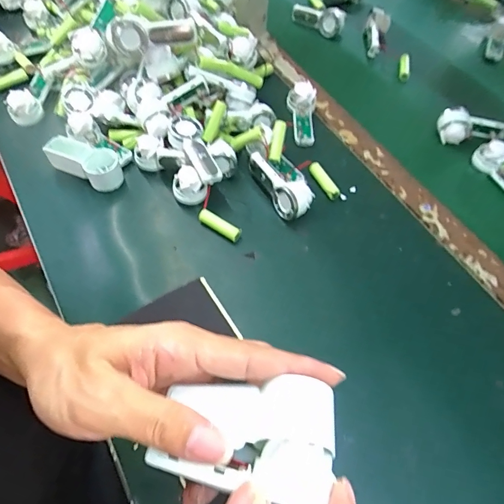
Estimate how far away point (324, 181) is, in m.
0.464
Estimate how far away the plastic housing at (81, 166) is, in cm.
46.7
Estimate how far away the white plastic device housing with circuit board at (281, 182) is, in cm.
45.4
